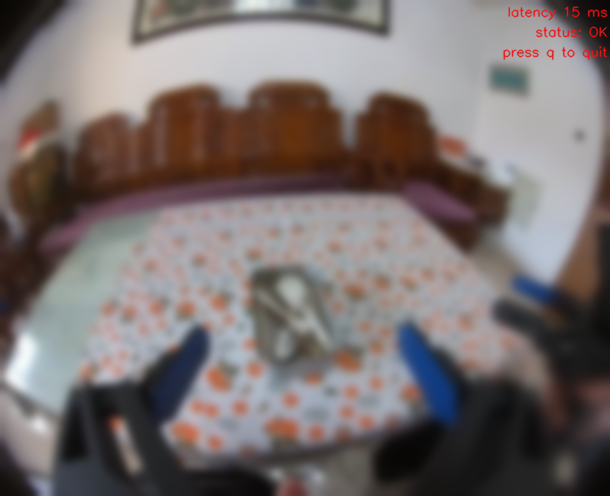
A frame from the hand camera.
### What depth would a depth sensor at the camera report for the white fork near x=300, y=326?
About 38.5 cm.

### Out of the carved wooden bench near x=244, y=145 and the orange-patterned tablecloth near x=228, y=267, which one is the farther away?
The carved wooden bench.

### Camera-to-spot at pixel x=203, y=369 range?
About 32.2 cm.

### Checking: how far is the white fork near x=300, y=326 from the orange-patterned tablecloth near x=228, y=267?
About 24.6 cm.

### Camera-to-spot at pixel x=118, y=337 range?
About 33.8 cm.

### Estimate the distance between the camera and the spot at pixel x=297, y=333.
About 38.7 cm.

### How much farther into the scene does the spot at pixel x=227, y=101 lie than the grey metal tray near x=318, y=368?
About 90.6 cm.

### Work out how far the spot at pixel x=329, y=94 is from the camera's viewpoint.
About 130.2 cm.

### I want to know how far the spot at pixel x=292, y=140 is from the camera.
About 137.4 cm.

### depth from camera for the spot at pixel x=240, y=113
About 124.8 cm.

